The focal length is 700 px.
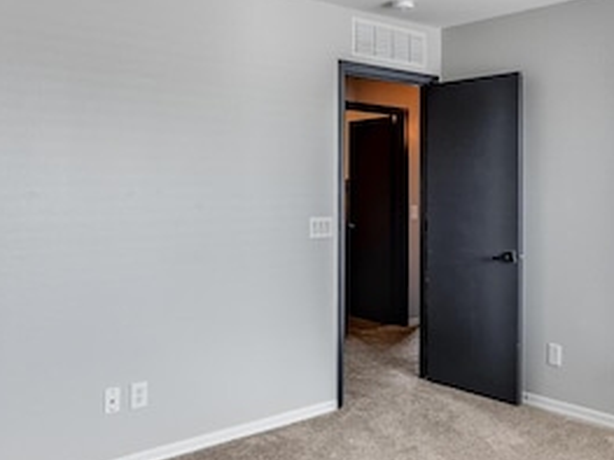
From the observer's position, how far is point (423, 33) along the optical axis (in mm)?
4547

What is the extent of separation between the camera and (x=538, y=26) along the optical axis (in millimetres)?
3995

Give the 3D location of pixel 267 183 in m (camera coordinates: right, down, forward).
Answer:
(-0.19, -0.27, 3.93)

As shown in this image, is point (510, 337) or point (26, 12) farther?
point (510, 337)

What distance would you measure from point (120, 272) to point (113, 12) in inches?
47.9

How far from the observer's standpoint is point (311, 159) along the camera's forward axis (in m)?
4.09

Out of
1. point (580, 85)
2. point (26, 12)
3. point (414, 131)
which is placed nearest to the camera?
point (26, 12)

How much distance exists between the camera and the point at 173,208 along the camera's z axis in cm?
362

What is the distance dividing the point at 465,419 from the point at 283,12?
8.27 feet

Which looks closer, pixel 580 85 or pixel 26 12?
pixel 26 12

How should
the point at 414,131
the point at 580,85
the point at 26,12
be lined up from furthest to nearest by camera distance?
the point at 414,131, the point at 580,85, the point at 26,12

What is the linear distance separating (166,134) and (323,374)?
1659 mm

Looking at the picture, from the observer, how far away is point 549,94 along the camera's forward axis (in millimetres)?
3949

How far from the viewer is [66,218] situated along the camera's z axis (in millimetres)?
3332

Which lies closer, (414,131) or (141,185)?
(141,185)

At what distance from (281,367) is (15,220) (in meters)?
1.59

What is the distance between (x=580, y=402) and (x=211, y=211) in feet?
7.66

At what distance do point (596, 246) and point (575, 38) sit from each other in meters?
1.21

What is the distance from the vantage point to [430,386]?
15.1 feet

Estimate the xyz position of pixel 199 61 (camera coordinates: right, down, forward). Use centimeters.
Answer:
(-52, -87, 366)

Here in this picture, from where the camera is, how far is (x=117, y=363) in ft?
11.5

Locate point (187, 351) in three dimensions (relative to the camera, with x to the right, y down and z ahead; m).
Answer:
(-0.57, 0.60, 3.71)

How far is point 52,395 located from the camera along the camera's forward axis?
3.34 meters
